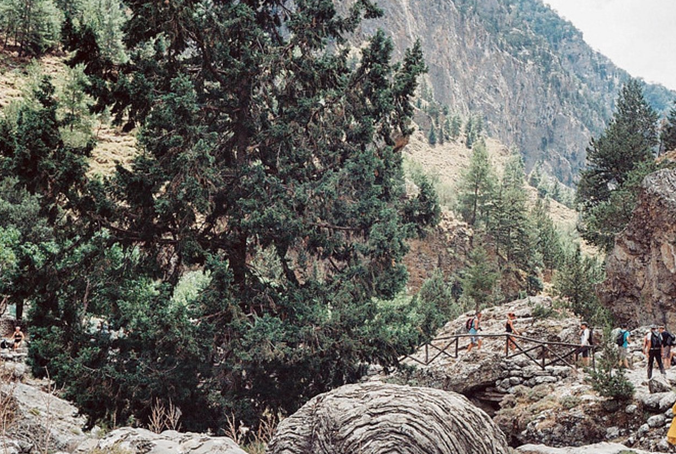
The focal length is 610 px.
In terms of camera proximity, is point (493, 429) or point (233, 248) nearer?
point (493, 429)

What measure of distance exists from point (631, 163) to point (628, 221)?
33.6ft

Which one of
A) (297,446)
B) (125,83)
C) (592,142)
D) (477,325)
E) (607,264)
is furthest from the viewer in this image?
(592,142)

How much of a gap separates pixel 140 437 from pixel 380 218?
24.1ft

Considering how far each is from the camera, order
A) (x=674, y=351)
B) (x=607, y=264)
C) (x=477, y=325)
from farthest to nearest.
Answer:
(x=607, y=264) → (x=477, y=325) → (x=674, y=351)

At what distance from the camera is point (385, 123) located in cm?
1375

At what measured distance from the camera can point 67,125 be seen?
12038mm

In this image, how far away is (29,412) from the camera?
1467cm

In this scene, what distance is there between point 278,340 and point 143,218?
364cm

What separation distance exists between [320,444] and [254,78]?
8616mm

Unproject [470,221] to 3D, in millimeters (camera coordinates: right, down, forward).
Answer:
(13997, -516, 63801)

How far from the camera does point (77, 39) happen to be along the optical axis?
39.1ft

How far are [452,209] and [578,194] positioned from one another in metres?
26.3

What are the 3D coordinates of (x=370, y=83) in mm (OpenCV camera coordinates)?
(744, -3129, 13626)

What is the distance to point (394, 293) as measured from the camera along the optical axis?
12.8 metres

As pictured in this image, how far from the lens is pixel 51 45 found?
7469cm

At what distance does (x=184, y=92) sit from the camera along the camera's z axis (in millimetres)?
11694

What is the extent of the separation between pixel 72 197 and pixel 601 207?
30.2m

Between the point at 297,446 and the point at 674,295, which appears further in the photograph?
the point at 674,295

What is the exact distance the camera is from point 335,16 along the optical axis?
14.2 meters

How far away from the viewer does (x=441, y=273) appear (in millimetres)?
54137

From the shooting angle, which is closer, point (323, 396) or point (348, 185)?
point (323, 396)

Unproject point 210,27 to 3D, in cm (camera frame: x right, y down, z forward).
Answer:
(-253, -400, 1275)
